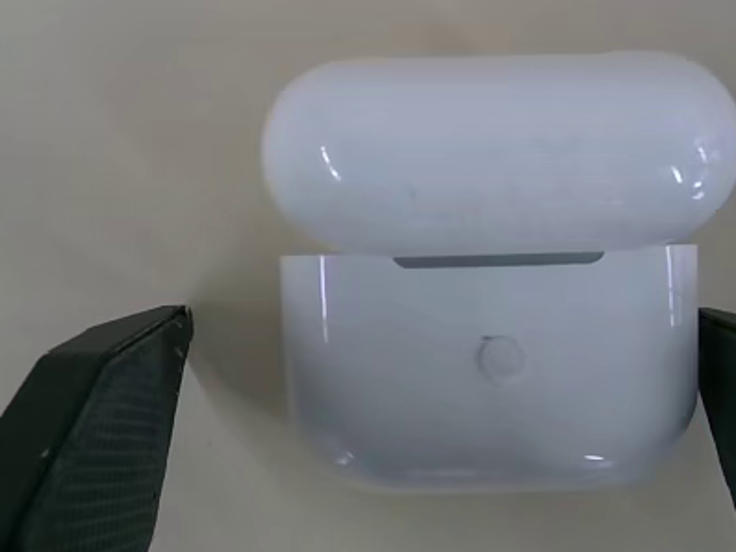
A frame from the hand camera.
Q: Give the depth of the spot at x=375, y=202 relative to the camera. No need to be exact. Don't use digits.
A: seventy millimetres
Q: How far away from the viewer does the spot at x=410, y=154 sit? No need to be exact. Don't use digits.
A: sixty-eight millimetres
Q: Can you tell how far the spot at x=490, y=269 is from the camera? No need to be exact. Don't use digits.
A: eighty-one millimetres
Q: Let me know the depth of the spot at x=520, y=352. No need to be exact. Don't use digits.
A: eighty-one millimetres
